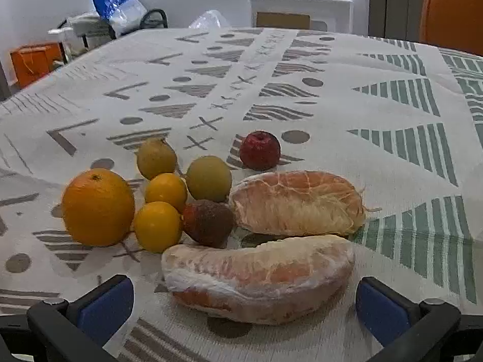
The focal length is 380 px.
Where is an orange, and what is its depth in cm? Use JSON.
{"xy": [97, 200], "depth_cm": 17.8}
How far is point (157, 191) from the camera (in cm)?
19.6
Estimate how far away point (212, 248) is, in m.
0.176
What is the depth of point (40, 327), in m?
0.072
